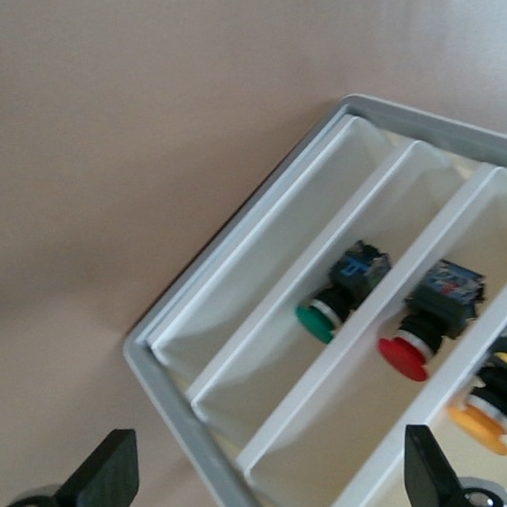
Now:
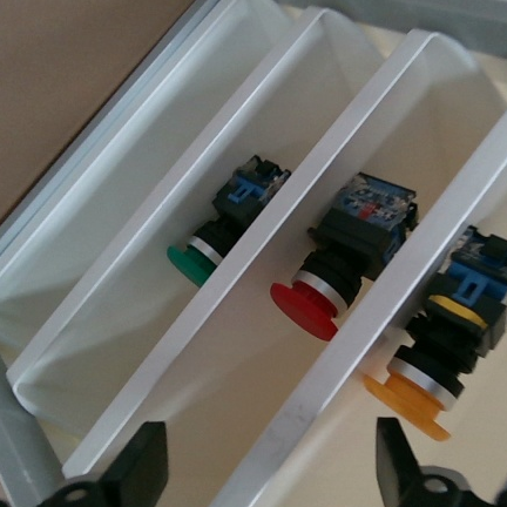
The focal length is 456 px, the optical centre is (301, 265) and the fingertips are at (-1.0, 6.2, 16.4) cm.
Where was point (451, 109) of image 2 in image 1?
out of view
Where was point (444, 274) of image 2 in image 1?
[505, 337]
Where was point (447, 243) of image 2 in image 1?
out of view
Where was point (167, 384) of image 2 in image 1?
[307, 407]
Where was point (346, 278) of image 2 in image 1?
[433, 337]
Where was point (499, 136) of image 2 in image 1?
out of view
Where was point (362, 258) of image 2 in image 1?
[443, 322]
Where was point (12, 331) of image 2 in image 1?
[177, 362]
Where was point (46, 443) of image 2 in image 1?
[215, 443]
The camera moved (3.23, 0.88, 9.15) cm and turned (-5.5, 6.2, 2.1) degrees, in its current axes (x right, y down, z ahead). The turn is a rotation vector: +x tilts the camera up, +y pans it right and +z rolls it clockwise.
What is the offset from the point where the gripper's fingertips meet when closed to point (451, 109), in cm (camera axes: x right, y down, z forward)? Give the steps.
In image 1: out of view, so can't triangulate
Depth by eye: about 22.7 cm
Right of the camera = (x - centre x) * depth / focal length = (451 - 301) * 22.7 / 456 = 7.5 cm
Down from the camera = (y - centre y) * depth / focal length = (109 - 265) * 22.7 / 456 = -7.8 cm
From the fingertips = (right, down, depth) - fingertips = (7.5, -7.8, 22.7) - (-1.0, 6.2, 16.4) = (8.5, -14.0, 6.3) cm
Is that point where the fingertips would close? no
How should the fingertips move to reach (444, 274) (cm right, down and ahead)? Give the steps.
In image 1: (505, 337)
Lens distortion: small, but there's too little parallax to triangulate reliably
Depth by eye: about 17.7 cm
Right of the camera = (x - centre x) * depth / focal length = (444 - 301) * 17.7 / 456 = 5.6 cm
Down from the camera = (y - centre y) * depth / focal length = (274 - 265) * 17.7 / 456 = 0.3 cm
From the fingertips = (right, down, depth) - fingertips = (5.6, 0.3, 17.7) - (-1.0, 6.2, 16.4) = (6.6, -5.9, 1.3) cm
Is that point where the fingertips would close? no
